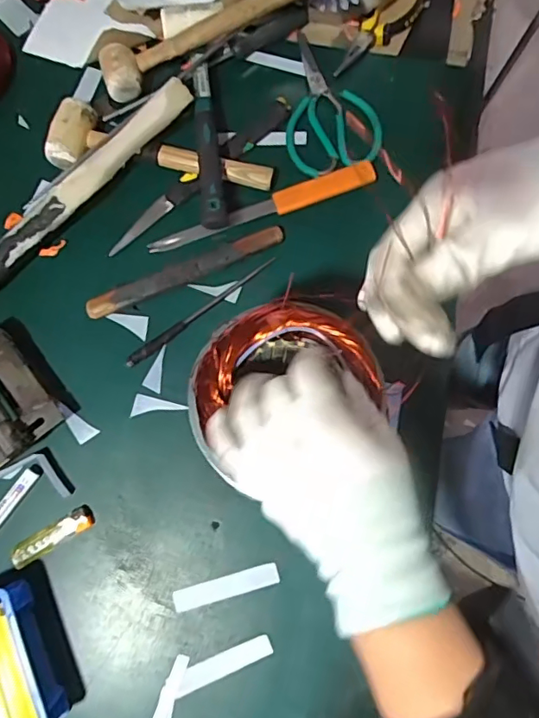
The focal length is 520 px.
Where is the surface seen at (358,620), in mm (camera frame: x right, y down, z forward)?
(47, 140, 279)

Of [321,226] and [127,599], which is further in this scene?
[321,226]

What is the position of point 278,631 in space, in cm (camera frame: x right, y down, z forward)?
(1.0, 28.6, 54.8)

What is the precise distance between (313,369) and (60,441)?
0.36 m

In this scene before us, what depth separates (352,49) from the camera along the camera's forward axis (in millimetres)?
648

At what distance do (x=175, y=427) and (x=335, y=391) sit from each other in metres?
0.31

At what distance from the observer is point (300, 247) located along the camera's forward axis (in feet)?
1.98

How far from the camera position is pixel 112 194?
0.61 meters

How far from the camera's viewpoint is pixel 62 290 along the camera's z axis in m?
0.60

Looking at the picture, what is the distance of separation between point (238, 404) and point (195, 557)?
11.43 inches

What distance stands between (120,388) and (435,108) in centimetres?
50.6

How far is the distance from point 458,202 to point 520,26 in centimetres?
183.8

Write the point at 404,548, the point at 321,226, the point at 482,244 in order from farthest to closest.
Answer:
the point at 321,226 → the point at 404,548 → the point at 482,244

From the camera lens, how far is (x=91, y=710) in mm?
533

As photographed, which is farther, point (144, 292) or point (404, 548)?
point (144, 292)

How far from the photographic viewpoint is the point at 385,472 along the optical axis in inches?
11.75

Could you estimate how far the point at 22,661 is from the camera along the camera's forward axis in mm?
503

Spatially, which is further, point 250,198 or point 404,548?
point 250,198

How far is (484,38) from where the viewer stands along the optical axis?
0.69 metres

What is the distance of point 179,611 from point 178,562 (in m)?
0.05

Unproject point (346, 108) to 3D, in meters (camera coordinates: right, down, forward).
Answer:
(0.094, -0.304, 0.633)

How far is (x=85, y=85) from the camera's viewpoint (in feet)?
2.14

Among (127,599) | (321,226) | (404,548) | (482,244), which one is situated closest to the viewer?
(482,244)
